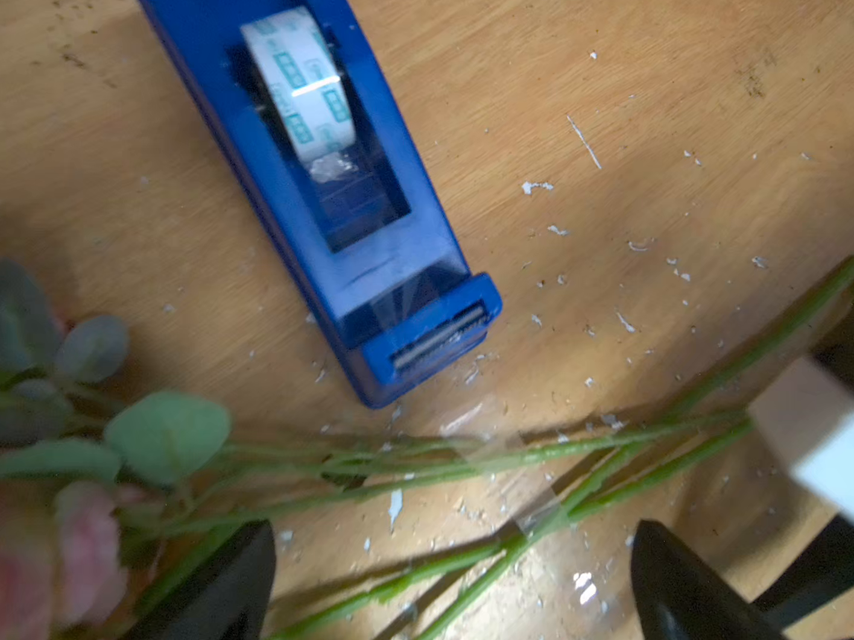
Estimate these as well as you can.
Q: Straight-line distance, gripper fingertips to the whitish tape roll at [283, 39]?
[a] 0.061 meters
[b] 0.129 meters
A: b
